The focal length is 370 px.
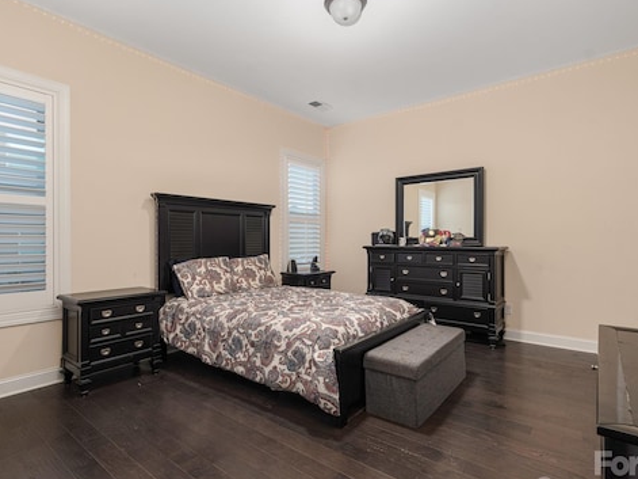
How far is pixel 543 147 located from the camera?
4.17 metres

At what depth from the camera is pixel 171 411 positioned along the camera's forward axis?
2474 millimetres

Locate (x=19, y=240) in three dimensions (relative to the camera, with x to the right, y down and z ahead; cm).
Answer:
(-234, 1, 273)

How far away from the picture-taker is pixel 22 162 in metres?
2.75

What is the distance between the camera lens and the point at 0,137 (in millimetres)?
2642

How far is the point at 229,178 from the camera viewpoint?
451 centimetres

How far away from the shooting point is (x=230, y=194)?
14.8ft

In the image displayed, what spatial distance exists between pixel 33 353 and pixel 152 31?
2.92 m

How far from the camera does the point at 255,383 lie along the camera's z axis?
291cm

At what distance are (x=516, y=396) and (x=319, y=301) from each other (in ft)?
5.48

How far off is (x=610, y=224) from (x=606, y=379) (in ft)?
11.2

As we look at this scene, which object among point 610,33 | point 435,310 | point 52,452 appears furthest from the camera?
point 435,310

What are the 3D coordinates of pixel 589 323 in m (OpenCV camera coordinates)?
(2.78, 0.87, 3.92)

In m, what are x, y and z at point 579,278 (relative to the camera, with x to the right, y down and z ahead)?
(2.71, 0.41, 3.98)

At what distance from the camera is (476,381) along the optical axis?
10.1 feet

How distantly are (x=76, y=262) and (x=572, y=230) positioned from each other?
4.88 m

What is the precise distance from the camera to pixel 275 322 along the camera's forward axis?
263 centimetres

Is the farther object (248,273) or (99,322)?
(248,273)

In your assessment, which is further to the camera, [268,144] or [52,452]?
[268,144]

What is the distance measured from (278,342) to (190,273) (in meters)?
1.52

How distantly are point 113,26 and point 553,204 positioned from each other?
185 inches

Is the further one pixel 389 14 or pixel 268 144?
pixel 268 144

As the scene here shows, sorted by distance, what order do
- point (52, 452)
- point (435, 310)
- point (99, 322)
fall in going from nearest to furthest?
point (52, 452) < point (99, 322) < point (435, 310)
